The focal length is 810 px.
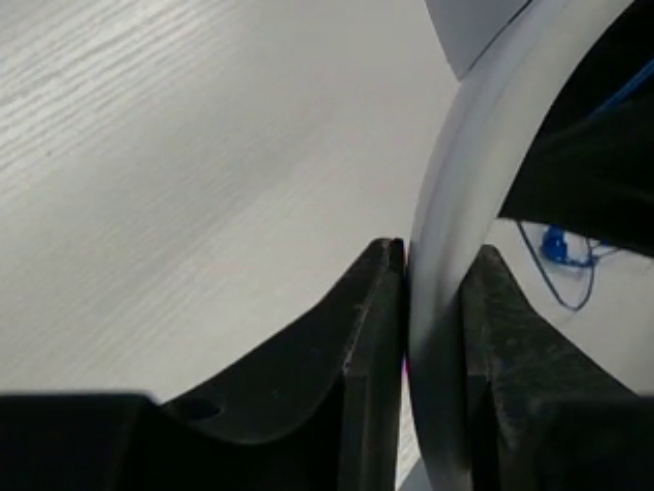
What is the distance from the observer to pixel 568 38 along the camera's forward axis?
110 mm

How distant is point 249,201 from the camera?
0.44 metres

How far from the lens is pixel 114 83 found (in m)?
0.42

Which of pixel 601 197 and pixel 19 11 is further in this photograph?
pixel 19 11

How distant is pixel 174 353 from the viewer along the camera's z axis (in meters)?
0.42

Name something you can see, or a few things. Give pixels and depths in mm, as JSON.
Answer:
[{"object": "headband", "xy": [477, 158], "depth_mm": 116}]

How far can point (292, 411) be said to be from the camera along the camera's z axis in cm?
7.8

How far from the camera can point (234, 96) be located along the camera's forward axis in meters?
0.45

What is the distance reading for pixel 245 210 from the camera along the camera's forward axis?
0.44m

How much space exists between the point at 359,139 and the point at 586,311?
19.0 centimetres

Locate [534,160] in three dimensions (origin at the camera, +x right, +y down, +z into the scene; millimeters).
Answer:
(68, -28, 259)

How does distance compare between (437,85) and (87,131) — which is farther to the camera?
(437,85)

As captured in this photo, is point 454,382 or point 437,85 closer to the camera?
point 454,382

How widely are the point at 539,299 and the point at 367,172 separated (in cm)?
13.9

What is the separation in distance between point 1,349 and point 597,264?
35.2cm

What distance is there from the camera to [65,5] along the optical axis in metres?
0.42

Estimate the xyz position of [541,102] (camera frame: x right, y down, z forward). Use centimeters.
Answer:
(3.1, -2.1, 11.5)

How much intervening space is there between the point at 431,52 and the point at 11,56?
0.772 ft
